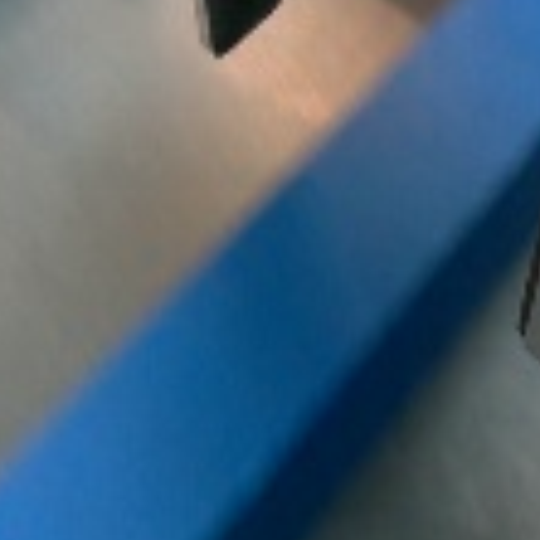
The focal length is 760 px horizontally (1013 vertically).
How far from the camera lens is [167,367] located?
0.152 metres

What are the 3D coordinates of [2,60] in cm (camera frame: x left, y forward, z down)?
(8.6, 25.5, -5.0)

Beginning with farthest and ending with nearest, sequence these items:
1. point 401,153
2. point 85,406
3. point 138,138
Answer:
point 138,138, point 401,153, point 85,406

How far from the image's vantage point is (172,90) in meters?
0.241

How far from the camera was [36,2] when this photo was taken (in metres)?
0.268

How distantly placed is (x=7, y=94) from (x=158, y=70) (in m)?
0.047

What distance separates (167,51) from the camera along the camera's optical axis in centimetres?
25.0

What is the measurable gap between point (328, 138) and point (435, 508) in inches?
2.69

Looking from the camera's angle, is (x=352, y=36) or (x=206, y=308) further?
(x=352, y=36)

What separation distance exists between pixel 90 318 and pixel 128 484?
0.228ft

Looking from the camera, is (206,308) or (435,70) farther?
(435,70)

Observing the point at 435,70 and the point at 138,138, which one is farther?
the point at 138,138

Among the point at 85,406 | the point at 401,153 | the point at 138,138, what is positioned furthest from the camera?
the point at 138,138

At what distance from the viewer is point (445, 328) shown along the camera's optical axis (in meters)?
0.178

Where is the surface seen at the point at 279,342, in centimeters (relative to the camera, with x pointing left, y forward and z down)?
(-0.2, 15.2, 1.1)

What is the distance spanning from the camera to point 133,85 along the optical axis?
24.4cm

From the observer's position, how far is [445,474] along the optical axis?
0.173 metres

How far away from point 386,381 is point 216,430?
0.134ft

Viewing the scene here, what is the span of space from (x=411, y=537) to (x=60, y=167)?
0.431 feet

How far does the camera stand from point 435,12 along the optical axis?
24.7cm

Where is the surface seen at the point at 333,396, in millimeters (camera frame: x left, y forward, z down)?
(-13, 148, 19)

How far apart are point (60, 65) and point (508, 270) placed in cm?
14.9

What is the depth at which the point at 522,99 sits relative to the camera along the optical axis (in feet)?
0.575
